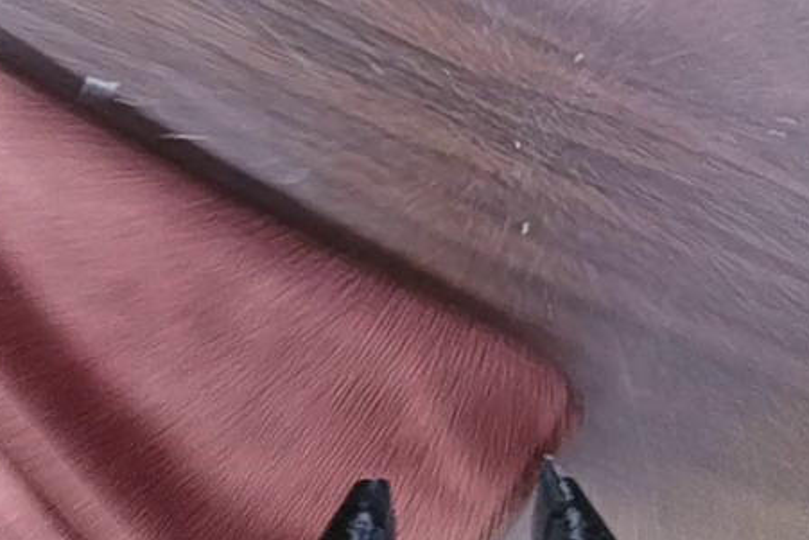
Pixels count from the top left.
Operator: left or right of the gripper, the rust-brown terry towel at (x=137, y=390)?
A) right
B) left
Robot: B
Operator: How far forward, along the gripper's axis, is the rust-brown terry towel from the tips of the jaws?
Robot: 2.4 cm
